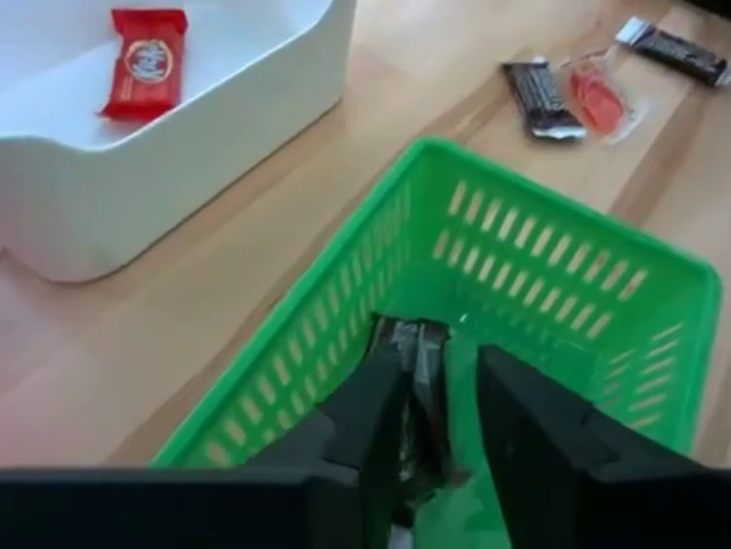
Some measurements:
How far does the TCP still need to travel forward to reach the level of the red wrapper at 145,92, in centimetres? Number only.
15.5

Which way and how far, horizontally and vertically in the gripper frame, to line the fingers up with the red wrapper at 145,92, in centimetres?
left: 13.1; up: 5.9

